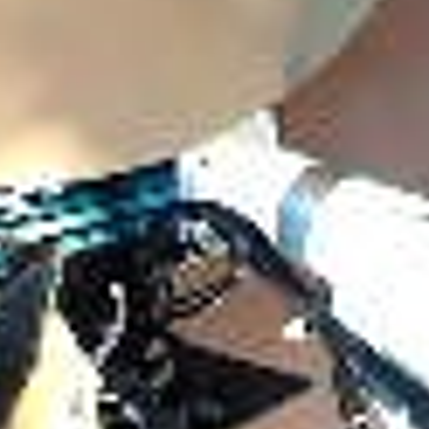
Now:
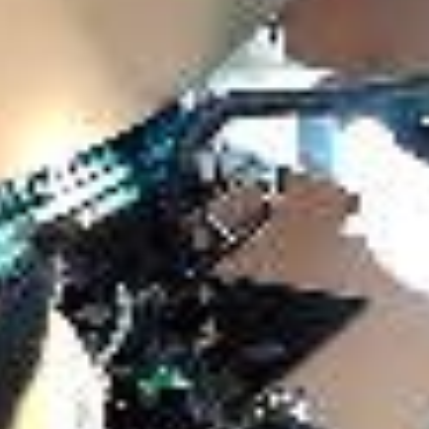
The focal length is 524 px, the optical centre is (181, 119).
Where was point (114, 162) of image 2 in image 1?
[101, 201]
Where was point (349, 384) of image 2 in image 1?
out of view
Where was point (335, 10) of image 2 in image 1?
[322, 116]
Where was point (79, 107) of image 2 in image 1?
[91, 138]
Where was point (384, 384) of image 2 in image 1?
out of view
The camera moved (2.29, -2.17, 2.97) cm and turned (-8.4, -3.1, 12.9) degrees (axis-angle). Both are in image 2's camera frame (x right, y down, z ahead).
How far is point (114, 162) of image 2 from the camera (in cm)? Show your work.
Match in image 1: (101, 201)
Lens distortion: small
With the camera's turn undone = (101, 201) rotated by (8.4, 3.1, -12.9) degrees = (142, 136)
Shift in x = 142 − 114 = 28 px
Pixels from centre = 142 − 181 = -39 px
Depth = (focal length × move right − pixels from centre × move ahead) / shift = (524 × 2.29 − (-39) × 2.97) / 28 = (1199.96 − (-115.83)) / 28 = 1315.79 / 28 = 47.0 cm
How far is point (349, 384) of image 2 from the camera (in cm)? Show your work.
Match in image 1: out of view, so can't triangulate
Estimated depth ≈ 229.6 cm
